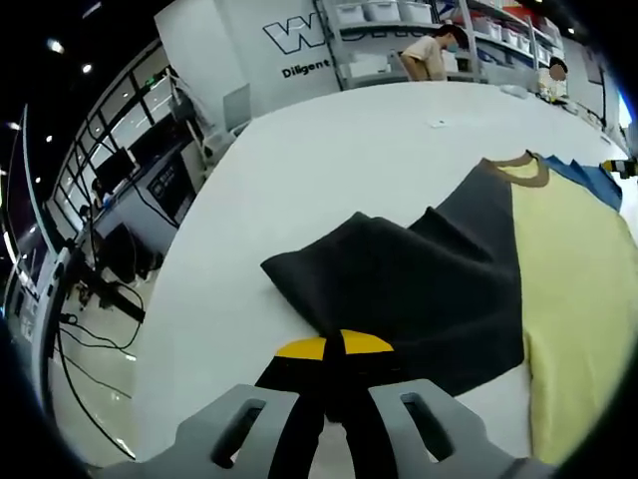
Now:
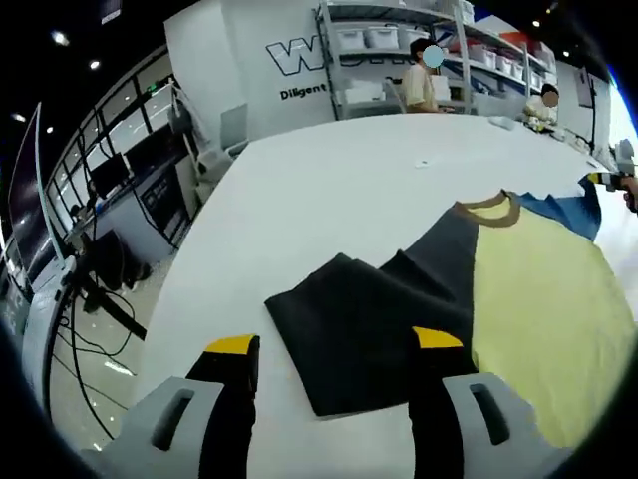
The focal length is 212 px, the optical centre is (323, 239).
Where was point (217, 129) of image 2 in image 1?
[221, 112]
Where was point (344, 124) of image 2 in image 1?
[351, 93]
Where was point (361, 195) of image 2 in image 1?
[376, 153]
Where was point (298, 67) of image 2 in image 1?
[298, 45]
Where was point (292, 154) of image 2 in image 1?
[298, 122]
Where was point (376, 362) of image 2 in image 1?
[410, 343]
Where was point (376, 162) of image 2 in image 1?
[389, 122]
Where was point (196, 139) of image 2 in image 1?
[200, 124]
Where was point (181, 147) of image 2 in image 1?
[186, 134]
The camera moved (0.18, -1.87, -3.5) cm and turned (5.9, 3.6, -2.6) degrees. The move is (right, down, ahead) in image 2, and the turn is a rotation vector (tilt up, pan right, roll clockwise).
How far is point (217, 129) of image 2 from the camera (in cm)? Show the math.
In image 1: (221, 112)
Lens distortion: too large to triangulate
Depth by eye ≈ 182.1 cm
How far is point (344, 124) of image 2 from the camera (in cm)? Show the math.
In image 1: (351, 93)
Lens distortion: too large to triangulate
Depth by eye ≈ 76.3 cm
